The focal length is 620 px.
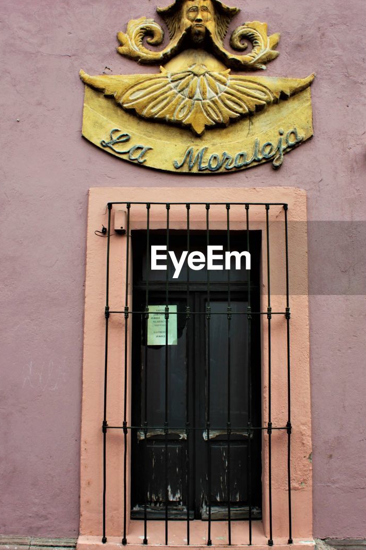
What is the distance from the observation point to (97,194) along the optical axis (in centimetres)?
402

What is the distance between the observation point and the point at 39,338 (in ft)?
13.1

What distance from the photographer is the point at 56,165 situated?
4.09 m

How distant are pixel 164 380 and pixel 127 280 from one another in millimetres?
738

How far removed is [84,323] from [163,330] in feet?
1.71

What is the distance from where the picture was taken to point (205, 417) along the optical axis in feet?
13.5

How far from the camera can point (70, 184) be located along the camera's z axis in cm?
408

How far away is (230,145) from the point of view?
4063mm

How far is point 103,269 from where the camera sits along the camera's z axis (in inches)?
157

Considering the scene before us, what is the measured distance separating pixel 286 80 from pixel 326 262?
1.24 metres

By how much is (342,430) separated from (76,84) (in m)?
2.85

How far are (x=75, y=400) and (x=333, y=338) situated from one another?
5.52 feet

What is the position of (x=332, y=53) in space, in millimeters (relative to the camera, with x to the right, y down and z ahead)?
(1012, -1502, 4142)

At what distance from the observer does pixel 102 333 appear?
3.94 meters

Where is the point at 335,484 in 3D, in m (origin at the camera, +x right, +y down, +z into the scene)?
(0.95, 1.30, 3.86)

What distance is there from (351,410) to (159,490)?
1350 millimetres

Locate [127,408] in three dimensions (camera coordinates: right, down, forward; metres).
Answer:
(-0.35, 0.85, 3.98)

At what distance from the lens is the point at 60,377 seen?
397cm
